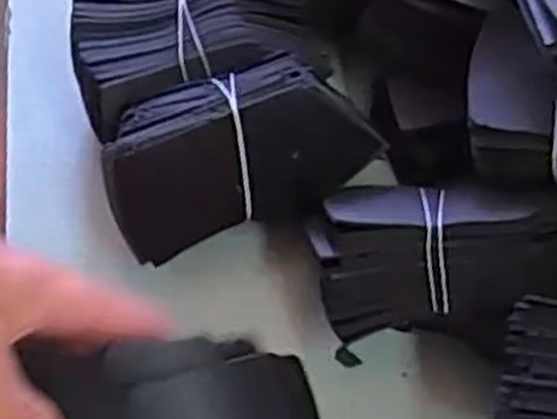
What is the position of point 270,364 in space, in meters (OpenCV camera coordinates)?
(-0.003, 0.058, 0.324)

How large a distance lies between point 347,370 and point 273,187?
0.366 ft

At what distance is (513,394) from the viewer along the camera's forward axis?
404 mm

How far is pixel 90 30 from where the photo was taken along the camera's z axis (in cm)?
49.8

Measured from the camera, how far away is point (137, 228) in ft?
1.55

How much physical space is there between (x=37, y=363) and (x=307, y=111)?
0.724 ft

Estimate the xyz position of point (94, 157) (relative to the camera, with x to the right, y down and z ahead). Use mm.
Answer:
(-120, -34, 557)

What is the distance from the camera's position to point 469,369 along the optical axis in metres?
0.49

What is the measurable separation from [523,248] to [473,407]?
99 millimetres

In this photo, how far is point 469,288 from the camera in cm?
45.1

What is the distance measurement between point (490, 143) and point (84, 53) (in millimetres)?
229

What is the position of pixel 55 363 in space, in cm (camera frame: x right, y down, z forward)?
(-7.8, 5.4, 29.5)

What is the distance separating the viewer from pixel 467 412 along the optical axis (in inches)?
18.82

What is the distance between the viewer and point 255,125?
1.497 ft

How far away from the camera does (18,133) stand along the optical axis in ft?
1.84

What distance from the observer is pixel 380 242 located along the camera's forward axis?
0.44m

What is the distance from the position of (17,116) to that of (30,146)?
23mm
